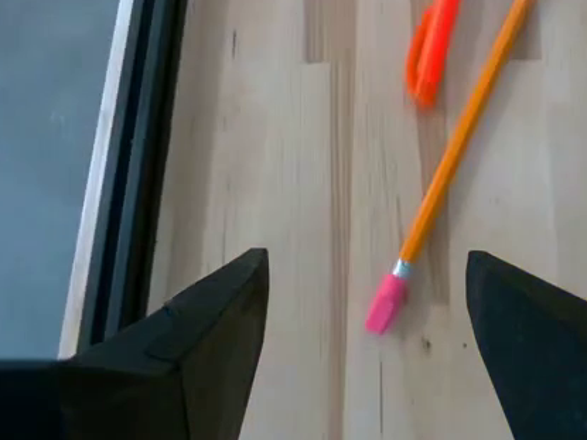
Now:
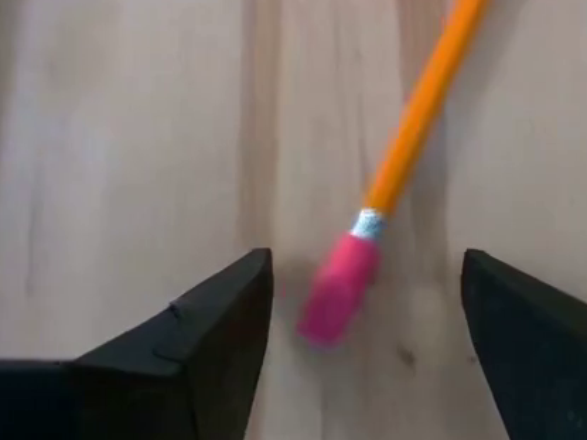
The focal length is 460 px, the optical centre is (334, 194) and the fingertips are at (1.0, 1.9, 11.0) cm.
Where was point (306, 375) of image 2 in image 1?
[369, 353]
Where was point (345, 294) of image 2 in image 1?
[390, 310]
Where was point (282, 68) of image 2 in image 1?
[353, 181]
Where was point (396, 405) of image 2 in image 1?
[421, 372]
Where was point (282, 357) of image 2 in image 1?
[356, 344]
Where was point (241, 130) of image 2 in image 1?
[330, 221]
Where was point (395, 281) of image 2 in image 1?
[419, 302]
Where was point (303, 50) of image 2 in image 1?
[364, 169]
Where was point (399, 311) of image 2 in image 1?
[422, 319]
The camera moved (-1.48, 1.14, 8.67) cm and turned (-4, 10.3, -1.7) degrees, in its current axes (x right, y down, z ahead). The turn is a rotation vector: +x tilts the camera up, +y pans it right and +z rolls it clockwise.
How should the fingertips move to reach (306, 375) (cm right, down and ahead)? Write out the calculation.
In image 1: (369, 353)
Lens distortion: small
Corrected for the turn = (369, 353) rotated by (4, -10.3, 1.7) degrees = (282, 318)
Disparity in y = 318 − 375 = -57 px
Pixels from centre = 318 − 194 = 124 px
Depth = (focal length × move down − pixels from centre × move ahead) ÷ disparity = (460 × 1.14 − 124 × 8.67) ÷ (-57) = (524.4 − 1075.08) ÷ (-57) = -550.68 ÷ (-57) = 9.7 cm
Right of the camera = (x − centre x) × depth ÷ focal length = (306 − 334) × 9.7 ÷ 460 = -0.6 cm
Down from the camera = (y − centre y) × depth ÷ focal length = (375 − 194) × 9.7 ÷ 460 = 3.8 cm
From the fingertips = (right, down, depth) − fingertips = (-0.6, 3.8, 9.7) − (1.0, 1.9, 11.0) = (-1.6, 1.9, -1.3) cm
Between the fingers? maybe
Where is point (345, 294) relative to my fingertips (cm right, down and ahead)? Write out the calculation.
In image 1: (390, 310)
Lens distortion: small
Corrected for the turn = (390, 310) rotated by (4, -10.3, 1.7) degrees = (304, 276)
Disparity in x = 304 − 345 = -41 px
Pixels from centre = 304 − 334 = -30 px
Depth = (focal length × move right − pixels from centre × move ahead) ÷ disparity = (460 × (-1.48) − (-30) × 8.67) ÷ (-41) = (-680.8 − (-260.1)) ÷ (-41) = -420.7 ÷ (-41) = 10.3 cm
Right of the camera = (x − centre x) × depth ÷ focal length = (345 − 334) × 10.3 ÷ 460 = 0.2 cm
Down from the camera = (y − centre y) × depth ÷ focal length = (294 − 194) × 10.3 ÷ 460 = 2.2 cm
From the fingertips = (right, down, depth) − fingertips = (0.2, 2.2, 10.3) − (1.0, 1.9, 11.0) = (-0.8, 0.3, -0.7) cm
Between the fingers? yes
